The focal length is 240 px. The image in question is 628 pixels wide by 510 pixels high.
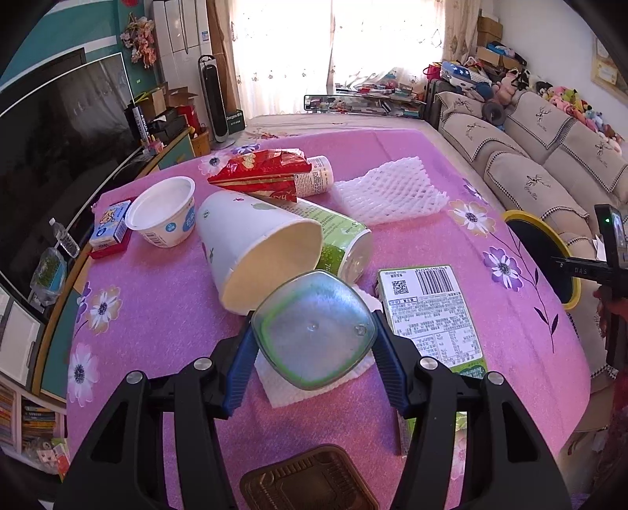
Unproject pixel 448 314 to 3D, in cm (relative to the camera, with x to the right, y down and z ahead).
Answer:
(11.1, 4.6, 17.0)

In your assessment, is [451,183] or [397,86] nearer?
[451,183]

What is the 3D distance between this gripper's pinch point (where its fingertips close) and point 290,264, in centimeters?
4.6

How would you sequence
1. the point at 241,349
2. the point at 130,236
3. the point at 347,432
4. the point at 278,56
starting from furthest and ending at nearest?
the point at 278,56 → the point at 130,236 → the point at 347,432 → the point at 241,349

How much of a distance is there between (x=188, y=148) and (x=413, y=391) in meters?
2.15

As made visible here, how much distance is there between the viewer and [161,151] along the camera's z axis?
4.386 feet

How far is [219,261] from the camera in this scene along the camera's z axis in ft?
0.45

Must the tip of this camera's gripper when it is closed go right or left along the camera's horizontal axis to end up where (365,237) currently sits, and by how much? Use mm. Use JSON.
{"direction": "right", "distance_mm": 42}

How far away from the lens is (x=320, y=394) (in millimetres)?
157

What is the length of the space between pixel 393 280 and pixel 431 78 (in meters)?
2.78

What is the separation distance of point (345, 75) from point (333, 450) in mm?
2977

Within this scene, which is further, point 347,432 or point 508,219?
point 508,219

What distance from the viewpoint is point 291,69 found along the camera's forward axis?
79.29 inches

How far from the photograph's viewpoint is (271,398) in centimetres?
14.2

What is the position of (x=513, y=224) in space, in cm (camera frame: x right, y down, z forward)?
(41.2, -7.1, 36.3)

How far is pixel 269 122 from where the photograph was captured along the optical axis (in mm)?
1961

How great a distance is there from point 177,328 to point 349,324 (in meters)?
0.17

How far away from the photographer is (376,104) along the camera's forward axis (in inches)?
79.83

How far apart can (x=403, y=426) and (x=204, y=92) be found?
97.03 inches

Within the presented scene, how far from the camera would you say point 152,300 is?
0.21 meters

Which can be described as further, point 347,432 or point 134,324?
point 134,324

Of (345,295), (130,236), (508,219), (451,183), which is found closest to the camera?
(345,295)

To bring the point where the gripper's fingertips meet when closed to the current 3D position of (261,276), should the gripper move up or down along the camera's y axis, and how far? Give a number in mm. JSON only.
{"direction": "up", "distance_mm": 24}

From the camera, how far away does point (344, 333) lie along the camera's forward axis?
0.10 meters

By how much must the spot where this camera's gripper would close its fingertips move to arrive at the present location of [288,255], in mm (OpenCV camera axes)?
(-15, -37, 24)

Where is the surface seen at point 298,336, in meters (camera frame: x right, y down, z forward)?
(-0.006, 0.033, 0.100)

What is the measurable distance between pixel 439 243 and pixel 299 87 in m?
2.69
